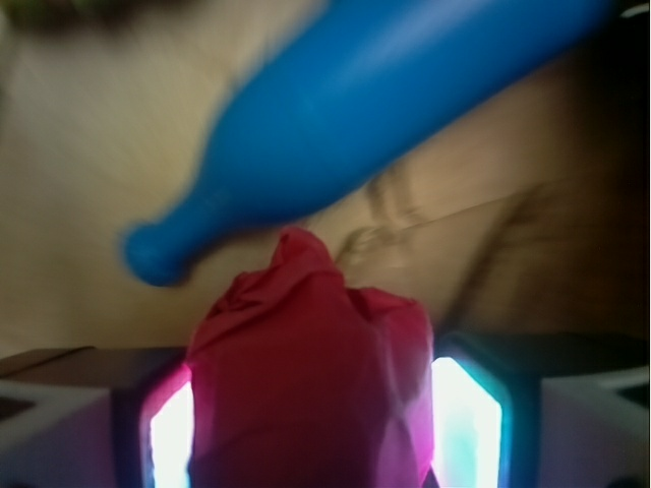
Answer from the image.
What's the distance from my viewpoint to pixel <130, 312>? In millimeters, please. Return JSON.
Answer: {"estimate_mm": 97}
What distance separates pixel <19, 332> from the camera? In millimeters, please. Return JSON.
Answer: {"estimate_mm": 93}
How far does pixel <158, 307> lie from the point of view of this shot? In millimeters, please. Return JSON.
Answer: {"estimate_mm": 98}
